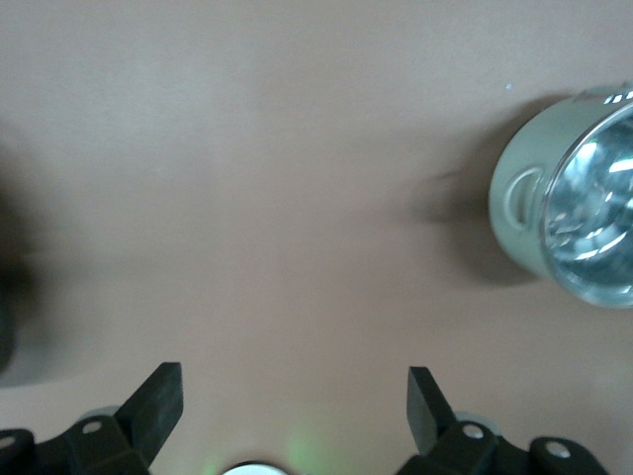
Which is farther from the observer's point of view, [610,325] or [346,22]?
[610,325]

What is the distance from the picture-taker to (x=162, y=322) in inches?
22.29

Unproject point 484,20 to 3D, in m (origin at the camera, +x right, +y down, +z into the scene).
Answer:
(0.206, -0.278, 0.477)

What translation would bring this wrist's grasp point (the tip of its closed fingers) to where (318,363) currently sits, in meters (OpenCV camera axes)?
(0.009, 0.130, 0.440)

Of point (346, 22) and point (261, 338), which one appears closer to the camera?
point (346, 22)

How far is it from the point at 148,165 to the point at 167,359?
0.963 feet

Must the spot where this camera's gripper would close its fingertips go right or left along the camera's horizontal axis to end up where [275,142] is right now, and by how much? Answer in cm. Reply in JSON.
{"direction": "left", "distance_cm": 4.7}

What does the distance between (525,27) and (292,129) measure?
0.324m

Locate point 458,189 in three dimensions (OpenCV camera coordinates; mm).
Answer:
(195, -73, 537)

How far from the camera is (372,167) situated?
520 mm

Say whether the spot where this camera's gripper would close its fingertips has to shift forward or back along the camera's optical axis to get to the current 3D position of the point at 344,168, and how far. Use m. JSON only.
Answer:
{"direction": "forward", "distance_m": 0.353}

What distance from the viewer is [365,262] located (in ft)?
1.835

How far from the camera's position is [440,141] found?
0.517 m

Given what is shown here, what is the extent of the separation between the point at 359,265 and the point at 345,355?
0.497ft

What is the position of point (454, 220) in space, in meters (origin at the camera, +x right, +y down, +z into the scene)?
(0.194, -0.031, 0.549)

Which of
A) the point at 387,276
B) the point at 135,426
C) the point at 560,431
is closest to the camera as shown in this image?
the point at 135,426

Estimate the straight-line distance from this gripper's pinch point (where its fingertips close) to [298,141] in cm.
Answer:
39.0

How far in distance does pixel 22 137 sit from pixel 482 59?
594 mm

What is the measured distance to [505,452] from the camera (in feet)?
0.334

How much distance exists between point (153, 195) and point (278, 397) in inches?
14.39

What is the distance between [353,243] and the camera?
1.803 feet

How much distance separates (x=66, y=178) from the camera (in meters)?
0.497

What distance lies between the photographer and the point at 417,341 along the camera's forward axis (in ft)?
1.980

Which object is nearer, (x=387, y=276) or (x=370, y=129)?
(x=370, y=129)

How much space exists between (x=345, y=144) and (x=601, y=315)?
19.58 inches

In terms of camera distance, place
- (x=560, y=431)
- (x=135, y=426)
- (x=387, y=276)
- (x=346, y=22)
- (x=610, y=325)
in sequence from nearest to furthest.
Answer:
(x=135, y=426)
(x=346, y=22)
(x=387, y=276)
(x=610, y=325)
(x=560, y=431)

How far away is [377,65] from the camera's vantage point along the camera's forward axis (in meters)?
0.483
